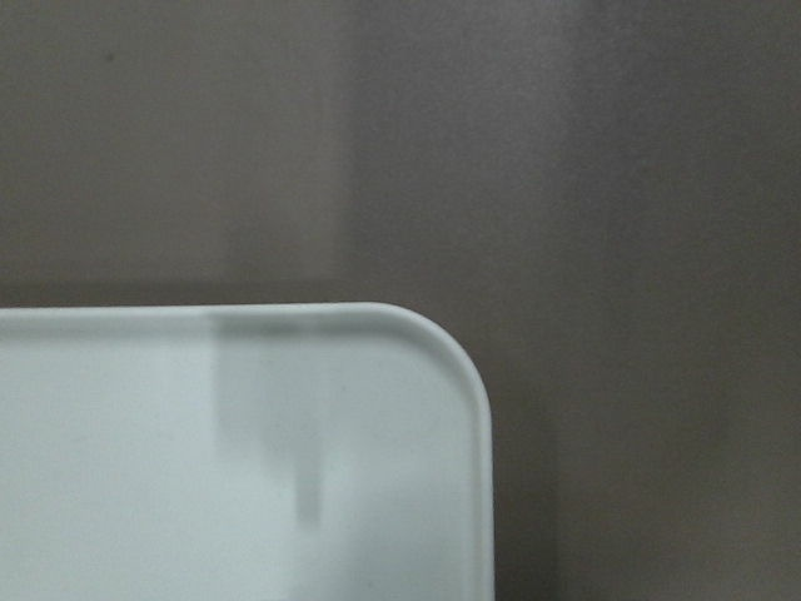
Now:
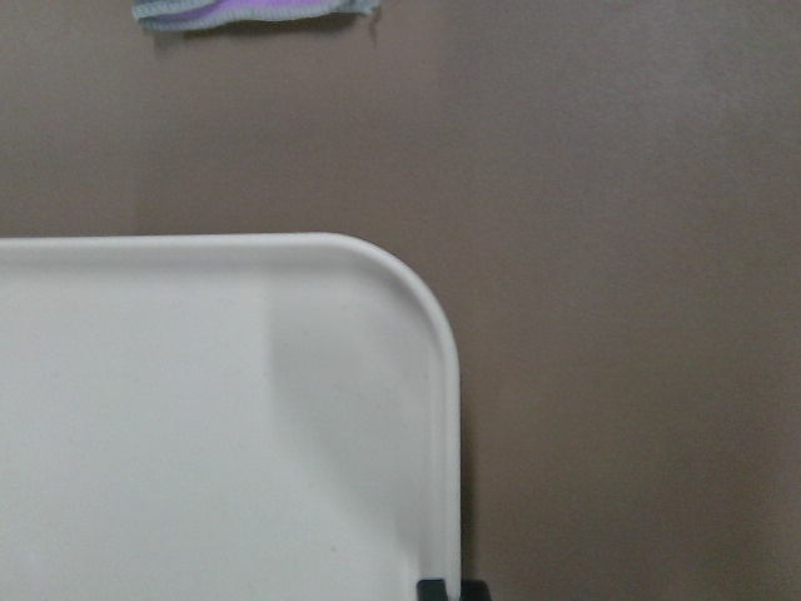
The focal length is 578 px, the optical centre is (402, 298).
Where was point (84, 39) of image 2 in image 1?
out of view
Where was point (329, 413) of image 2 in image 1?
out of view
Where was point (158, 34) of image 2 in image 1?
out of view
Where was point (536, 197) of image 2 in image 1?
out of view
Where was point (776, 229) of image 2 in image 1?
out of view
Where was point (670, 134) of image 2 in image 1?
out of view
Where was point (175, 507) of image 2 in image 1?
out of view
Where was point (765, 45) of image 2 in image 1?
out of view
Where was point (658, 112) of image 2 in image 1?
out of view
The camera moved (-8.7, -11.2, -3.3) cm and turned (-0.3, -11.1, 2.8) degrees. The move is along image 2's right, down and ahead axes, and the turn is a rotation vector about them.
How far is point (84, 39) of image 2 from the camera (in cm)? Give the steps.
Match in image 1: out of view, so can't triangulate
Depth by eye ≈ 30.0 cm
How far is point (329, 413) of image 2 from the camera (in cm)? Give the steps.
Match in image 1: out of view, so can't triangulate
Depth by eye ≈ 21.1 cm
